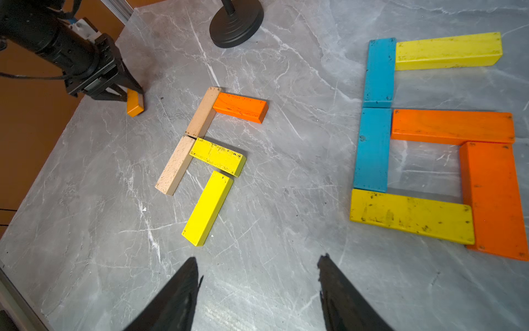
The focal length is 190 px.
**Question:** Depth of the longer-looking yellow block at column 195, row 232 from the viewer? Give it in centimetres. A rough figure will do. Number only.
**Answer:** 24

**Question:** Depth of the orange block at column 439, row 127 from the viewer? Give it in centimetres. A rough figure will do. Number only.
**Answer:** 18

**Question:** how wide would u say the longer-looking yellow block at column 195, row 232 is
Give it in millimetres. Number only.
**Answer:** 32

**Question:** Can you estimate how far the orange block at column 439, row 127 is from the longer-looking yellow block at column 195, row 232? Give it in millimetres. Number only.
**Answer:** 292

